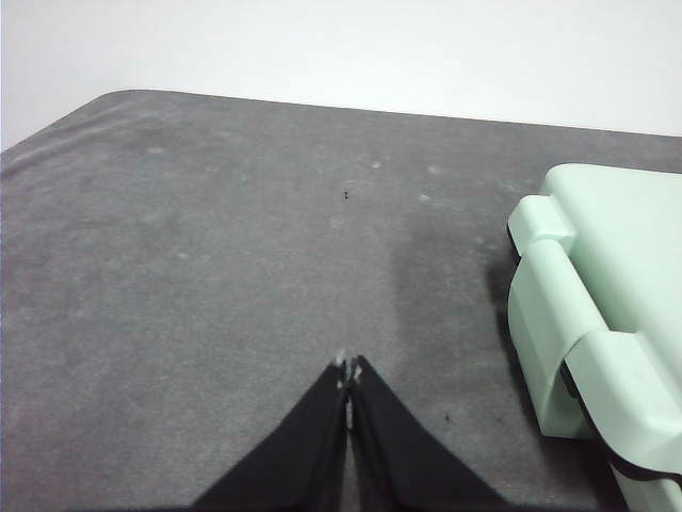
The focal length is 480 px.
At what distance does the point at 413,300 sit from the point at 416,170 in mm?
228

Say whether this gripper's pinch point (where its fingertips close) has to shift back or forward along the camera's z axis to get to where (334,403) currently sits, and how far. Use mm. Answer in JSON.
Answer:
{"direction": "back", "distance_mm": 28}

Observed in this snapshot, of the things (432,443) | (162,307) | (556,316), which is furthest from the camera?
(162,307)

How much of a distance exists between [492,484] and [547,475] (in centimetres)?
2.8

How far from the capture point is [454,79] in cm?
66.8

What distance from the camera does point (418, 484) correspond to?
0.07 metres

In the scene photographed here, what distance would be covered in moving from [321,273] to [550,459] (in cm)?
18.8

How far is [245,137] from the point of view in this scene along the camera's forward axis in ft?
1.89

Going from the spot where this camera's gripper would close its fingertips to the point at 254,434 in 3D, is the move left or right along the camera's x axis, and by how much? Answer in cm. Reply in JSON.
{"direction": "left", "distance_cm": 4.8}

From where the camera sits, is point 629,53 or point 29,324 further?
point 629,53

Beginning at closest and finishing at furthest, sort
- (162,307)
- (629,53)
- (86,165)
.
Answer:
1. (162,307)
2. (86,165)
3. (629,53)

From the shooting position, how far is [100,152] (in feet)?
1.67

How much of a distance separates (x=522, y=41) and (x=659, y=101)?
21.5cm

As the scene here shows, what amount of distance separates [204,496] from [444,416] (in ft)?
0.68

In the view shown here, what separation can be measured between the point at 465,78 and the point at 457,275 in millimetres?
406

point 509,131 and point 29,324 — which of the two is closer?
point 29,324

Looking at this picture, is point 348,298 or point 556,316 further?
point 348,298

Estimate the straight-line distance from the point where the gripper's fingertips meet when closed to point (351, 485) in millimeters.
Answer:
128

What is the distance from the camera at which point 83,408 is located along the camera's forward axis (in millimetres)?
246

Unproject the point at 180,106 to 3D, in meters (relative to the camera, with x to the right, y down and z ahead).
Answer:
(-0.227, -0.203, 0.656)

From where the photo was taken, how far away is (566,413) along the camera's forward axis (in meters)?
0.23

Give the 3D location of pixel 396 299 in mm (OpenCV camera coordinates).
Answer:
(33, 30, 336)

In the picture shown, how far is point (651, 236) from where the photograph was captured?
0.25 meters

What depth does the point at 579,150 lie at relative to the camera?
60.9 centimetres

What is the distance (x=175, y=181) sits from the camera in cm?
46.1

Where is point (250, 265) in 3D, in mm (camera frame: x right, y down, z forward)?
(-73, 6, 358)

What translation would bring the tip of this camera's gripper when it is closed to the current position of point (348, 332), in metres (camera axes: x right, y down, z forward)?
(-0.001, 0.018, 0.182)
